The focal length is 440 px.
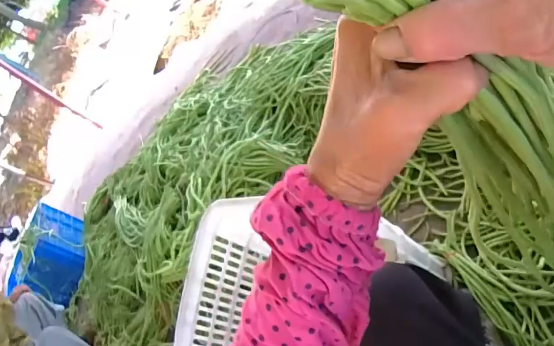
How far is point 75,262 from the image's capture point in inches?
76.11

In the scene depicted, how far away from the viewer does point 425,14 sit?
14.5 centimetres

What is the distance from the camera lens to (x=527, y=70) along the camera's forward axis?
0.174 metres

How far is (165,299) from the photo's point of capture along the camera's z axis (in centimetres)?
127.1

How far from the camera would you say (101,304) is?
5.365 feet

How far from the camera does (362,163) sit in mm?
191

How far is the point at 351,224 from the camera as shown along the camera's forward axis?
212 mm

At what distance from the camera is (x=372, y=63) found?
18.2 centimetres

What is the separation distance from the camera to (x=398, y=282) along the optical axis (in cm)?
38.7
